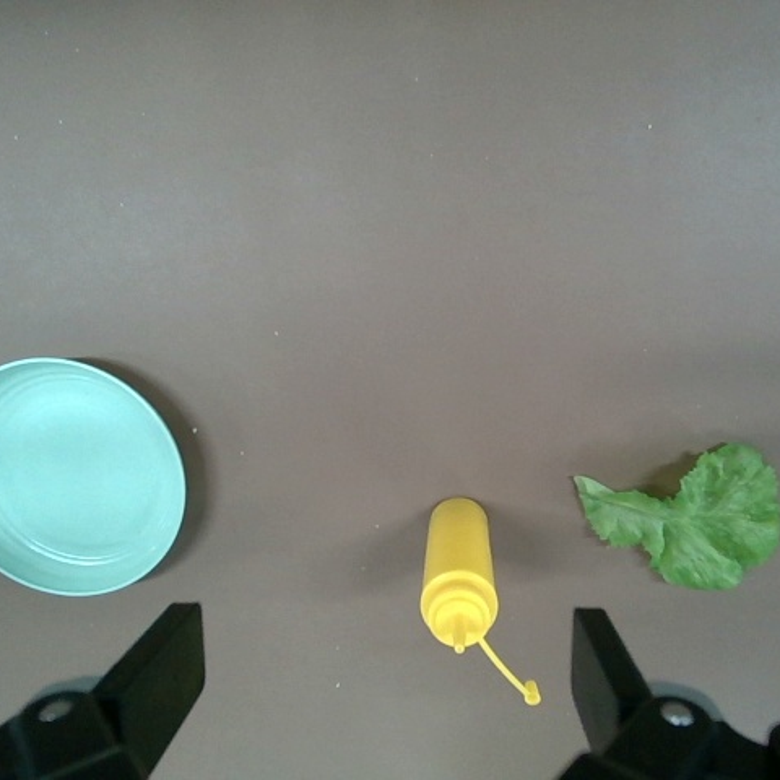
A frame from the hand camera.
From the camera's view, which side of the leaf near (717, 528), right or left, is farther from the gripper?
Right

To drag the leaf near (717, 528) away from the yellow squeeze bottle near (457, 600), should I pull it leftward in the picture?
No

